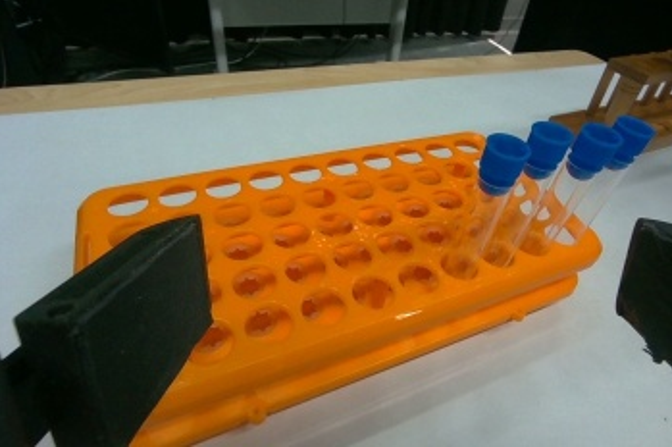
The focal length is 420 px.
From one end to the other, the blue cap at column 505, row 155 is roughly twenty-two millimetres.
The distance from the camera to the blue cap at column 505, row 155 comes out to one hundred fifty-five millimetres.
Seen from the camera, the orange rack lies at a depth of one hundred seventy-five millimetres.
